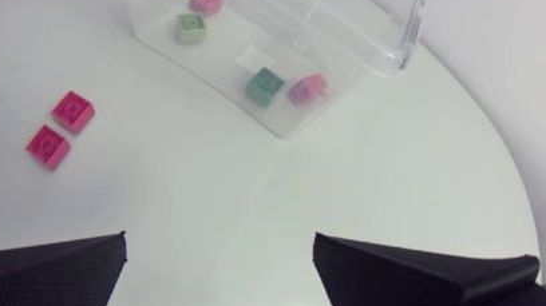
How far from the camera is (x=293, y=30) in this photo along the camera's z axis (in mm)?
194

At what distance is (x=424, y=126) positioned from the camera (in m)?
0.431

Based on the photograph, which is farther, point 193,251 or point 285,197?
point 285,197

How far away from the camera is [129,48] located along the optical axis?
0.316 m

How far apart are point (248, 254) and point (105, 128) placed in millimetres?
188

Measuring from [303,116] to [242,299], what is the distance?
175 millimetres

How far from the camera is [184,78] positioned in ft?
1.060

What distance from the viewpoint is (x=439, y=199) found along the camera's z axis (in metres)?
0.383

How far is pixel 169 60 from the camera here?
0.326 meters

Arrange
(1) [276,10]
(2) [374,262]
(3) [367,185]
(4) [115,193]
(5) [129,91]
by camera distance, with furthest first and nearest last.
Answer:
(3) [367,185], (5) [129,91], (4) [115,193], (1) [276,10], (2) [374,262]

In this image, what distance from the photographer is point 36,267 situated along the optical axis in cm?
4.5

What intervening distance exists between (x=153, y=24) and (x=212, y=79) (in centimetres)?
8.9

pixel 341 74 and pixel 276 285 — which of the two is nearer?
pixel 341 74

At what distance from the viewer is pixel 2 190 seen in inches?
8.14

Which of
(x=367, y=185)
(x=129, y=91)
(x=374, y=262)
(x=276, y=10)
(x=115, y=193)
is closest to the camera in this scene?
(x=374, y=262)

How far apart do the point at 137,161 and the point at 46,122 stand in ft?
0.368

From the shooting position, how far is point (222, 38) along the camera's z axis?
0.246m

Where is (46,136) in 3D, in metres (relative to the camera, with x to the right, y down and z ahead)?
(-0.216, -0.018, 0.234)

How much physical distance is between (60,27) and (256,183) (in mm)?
318

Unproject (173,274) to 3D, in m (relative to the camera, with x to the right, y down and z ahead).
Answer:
(-0.085, 0.107, 0.241)

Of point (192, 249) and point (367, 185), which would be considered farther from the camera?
point (367, 185)

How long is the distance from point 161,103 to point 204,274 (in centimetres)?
17.9

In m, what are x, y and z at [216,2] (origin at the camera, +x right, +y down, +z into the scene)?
(-0.040, -0.117, 0.211)
